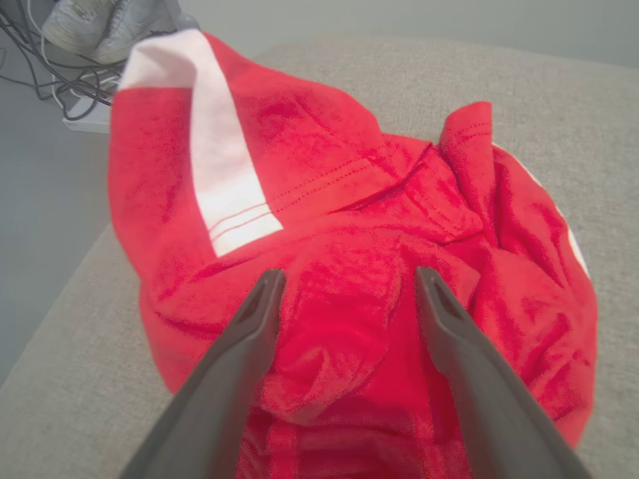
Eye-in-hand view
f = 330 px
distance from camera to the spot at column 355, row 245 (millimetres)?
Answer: 116 millimetres
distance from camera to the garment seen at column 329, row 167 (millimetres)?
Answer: 149 millimetres
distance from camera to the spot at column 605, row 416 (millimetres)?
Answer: 102 millimetres
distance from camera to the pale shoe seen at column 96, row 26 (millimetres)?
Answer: 889 millimetres
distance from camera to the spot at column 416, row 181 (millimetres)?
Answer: 153 millimetres
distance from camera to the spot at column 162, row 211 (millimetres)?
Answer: 137 millimetres
